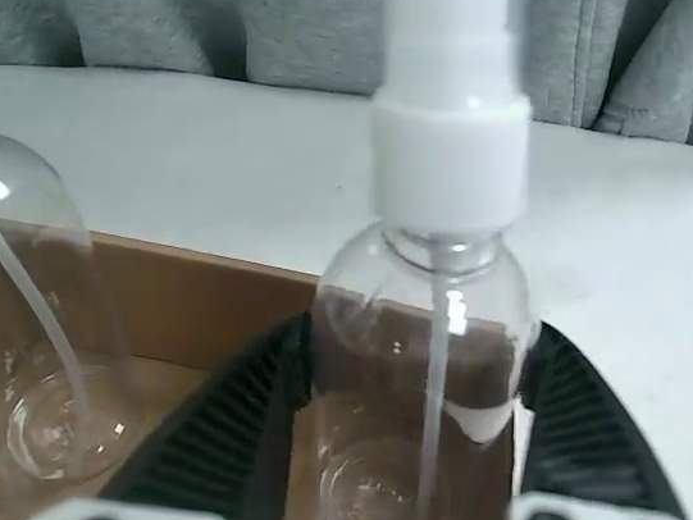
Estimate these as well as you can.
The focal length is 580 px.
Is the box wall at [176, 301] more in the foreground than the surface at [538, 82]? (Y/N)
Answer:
Y.
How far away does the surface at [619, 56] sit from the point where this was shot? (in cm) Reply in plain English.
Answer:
The surface at [619, 56] sits 29.1 cm from the camera.
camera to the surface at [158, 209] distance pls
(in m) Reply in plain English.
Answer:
The surface at [158, 209] has a depth from the camera of 0.260 m.
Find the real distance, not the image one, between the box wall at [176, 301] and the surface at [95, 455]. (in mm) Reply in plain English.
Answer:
In the real scene, the box wall at [176, 301] and the surface at [95, 455] are separated by 49 mm, point to point.
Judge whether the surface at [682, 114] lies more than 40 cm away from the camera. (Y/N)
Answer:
N.
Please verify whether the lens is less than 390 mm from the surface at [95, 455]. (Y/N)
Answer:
Y.
